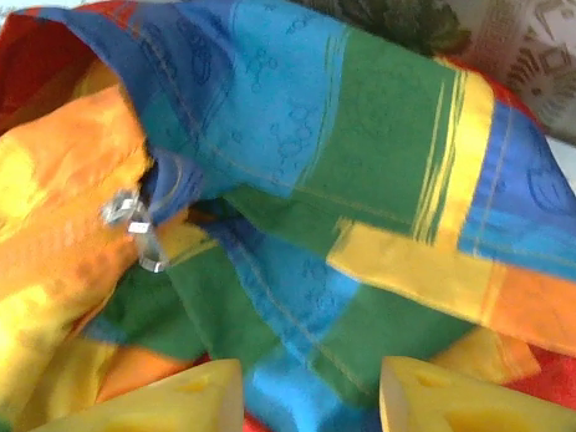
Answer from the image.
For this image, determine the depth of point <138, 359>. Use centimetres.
Somewhere near 18.4 centimetres.
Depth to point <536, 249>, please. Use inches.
6.6 inches from the camera.
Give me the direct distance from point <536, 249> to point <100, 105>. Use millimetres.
153 millimetres
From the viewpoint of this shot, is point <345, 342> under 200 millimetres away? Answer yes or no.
Yes.
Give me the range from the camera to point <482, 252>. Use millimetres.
Approximately 172 millimetres.
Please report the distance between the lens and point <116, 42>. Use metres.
Point <116, 42> sits about 0.166 metres away.
